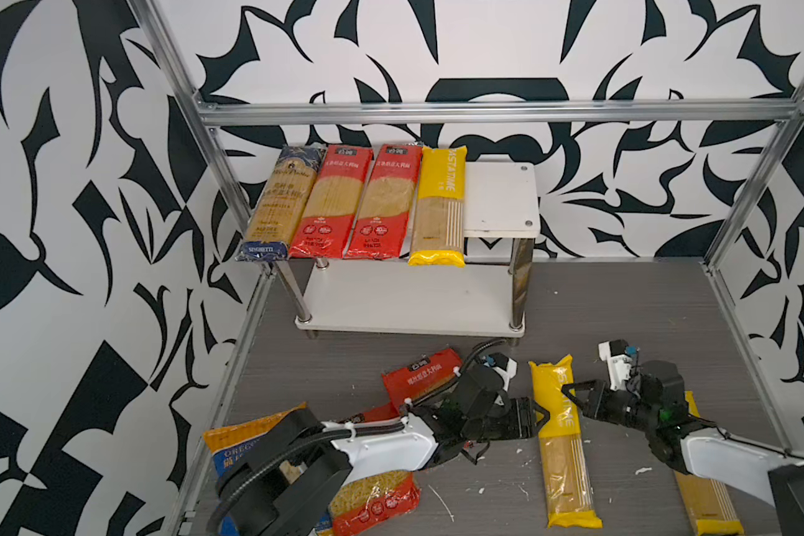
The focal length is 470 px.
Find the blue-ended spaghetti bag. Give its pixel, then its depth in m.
(278, 209), 0.801 m
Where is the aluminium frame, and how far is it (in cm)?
(217, 112), 94.6 cm
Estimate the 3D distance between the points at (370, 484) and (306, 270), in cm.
53.7
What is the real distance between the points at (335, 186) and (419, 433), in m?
0.471
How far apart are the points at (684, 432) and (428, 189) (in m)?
0.572
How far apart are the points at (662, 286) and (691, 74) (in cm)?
51.7
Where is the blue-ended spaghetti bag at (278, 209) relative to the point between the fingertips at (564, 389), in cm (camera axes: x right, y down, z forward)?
-50.5, -32.3, -9.7
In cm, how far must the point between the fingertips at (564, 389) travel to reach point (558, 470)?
14.7
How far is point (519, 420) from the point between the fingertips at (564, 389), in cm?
16.9
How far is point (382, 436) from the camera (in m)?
0.561
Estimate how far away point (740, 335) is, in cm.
115.4
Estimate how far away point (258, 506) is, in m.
0.450
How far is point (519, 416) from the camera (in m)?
0.765
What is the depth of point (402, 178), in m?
0.861
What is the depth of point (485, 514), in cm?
84.3
